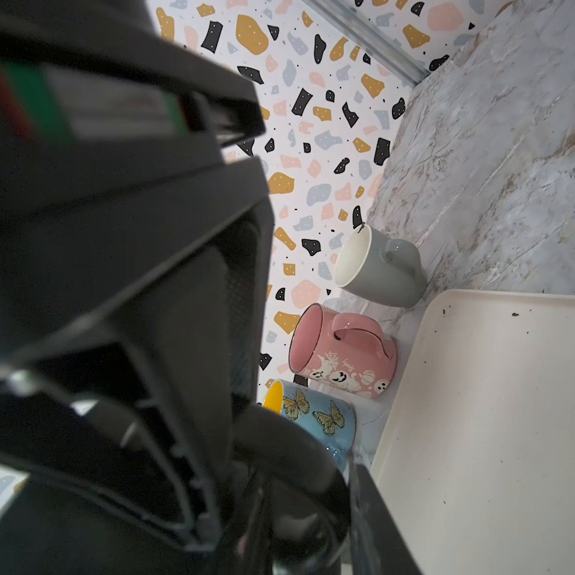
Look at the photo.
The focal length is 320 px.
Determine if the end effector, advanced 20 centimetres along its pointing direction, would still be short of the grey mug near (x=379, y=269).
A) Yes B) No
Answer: A
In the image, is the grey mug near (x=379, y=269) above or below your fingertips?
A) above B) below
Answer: A
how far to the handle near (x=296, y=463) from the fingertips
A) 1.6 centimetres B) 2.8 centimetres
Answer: A
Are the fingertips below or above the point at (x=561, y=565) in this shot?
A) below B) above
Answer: B
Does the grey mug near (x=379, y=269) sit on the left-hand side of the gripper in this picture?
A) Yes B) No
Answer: B
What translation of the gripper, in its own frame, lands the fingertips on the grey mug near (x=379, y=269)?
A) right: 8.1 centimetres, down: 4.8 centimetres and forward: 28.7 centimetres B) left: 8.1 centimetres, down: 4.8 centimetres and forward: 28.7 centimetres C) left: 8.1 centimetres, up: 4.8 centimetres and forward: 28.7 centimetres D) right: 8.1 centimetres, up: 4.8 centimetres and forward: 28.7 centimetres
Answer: A
